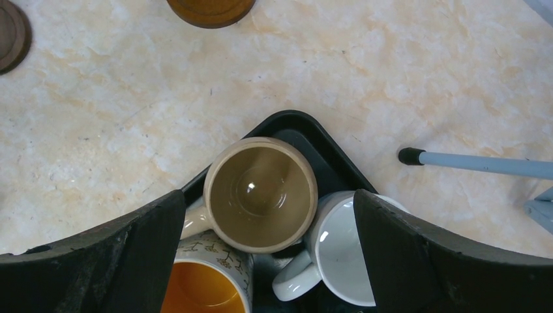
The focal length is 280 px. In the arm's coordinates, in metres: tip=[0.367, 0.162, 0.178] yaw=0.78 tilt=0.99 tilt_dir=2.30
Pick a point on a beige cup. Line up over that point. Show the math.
Beige cup: at (258, 208)
Where the gripper would land: (261, 195)
Offset right in the image ≈ -0.003 m
Offset up in the image ≈ -0.014 m
Image right, in the arm's axes = (cos(yaw), sin(yaw)) = (cos(0.78), sin(0.78)) = (0.711, 0.703)
Image up, in the arm's axes = (-sin(yaw), cos(yaw)) = (-0.703, 0.711)
Move = offset right × image right + offset up × image up = -0.003 × (0.711, 0.703) + (-0.014) × (-0.703, 0.711) = (0.008, -0.012) m
Target = tip + move = (0.367, 0.162) + (0.008, -0.012) = (0.375, 0.150) m
Length of the move = √(0.008² + (-0.012)²) = 0.014 m
Lined up before moving (within 0.02 m)? 0.014 < 0.02, so yes
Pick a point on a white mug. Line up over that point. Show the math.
White mug: at (330, 261)
Where the gripper would land: (261, 195)
Offset right in the image ≈ 0.055 m
Offset up in the image ≈ -0.053 m
Image right, in the arm's axes = (cos(yaw), sin(yaw)) = (cos(0.78), sin(0.78)) = (0.711, 0.703)
Image up, in the arm's axes = (-sin(yaw), cos(yaw)) = (-0.703, 0.711)
Move = offset right × image right + offset up × image up = 0.055 × (0.711, 0.703) + (-0.053) × (-0.703, 0.711) = (0.076, 0.001) m
Target = tip + move = (0.367, 0.162) + (0.076, 0.001) = (0.443, 0.163) m
Length of the move = √(0.076² + 0.001²) = 0.076 m
Lined up before moving (within 0.02 m)? 0.076 ≥ 0.02, so no
